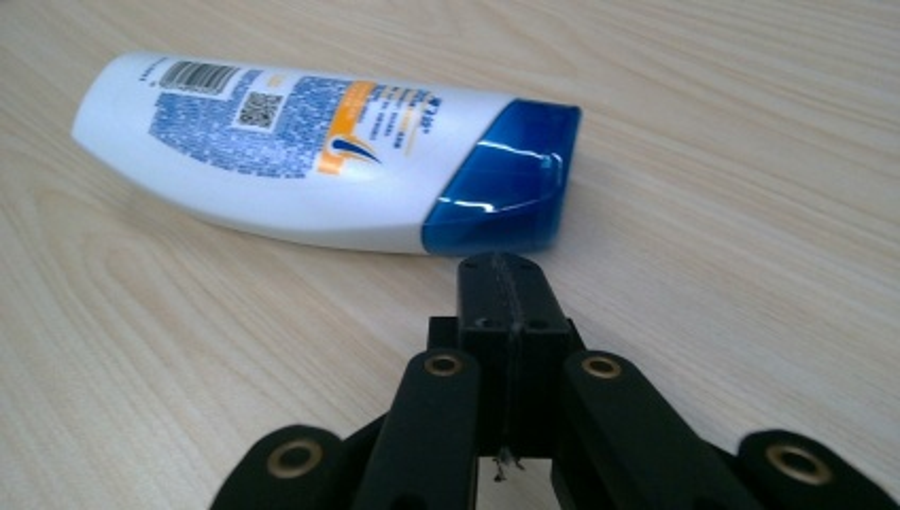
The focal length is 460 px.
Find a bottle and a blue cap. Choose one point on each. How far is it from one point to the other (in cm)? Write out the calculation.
Bottle: pixel (310, 158), depth ≈ 13.7 cm
Blue cap: pixel (497, 207), depth ≈ 12.9 cm
Gap in the image plane ≈ 5.7 cm
Depth gap = 13.7 − 12.9 = 0.8 cm
Distance = √(gap in the image plane² + depth gap²) = √(5.7² + 0.8²) = 5.8 cm
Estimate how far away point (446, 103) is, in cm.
13.8
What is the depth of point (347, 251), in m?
0.158
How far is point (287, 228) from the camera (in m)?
0.143
